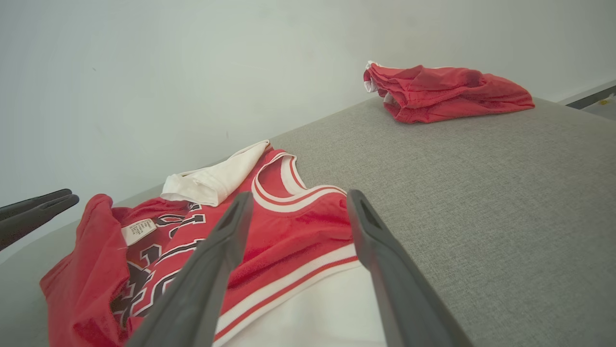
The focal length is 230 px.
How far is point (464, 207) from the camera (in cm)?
18.8
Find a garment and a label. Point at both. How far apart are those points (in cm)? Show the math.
Garment: at (437, 94), depth ≈ 27.6 cm
Label: at (135, 232), depth ≈ 24.7 cm
Gap across the image ≈ 37.3 cm
Depth gap = 27.6 − 24.7 = 2.9 cm
Straight-line distance = √(gap across the image² + depth gap²) = √(37.3² + 2.9²) = 37.4 cm
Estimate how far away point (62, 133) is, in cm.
54.2
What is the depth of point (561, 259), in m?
0.139
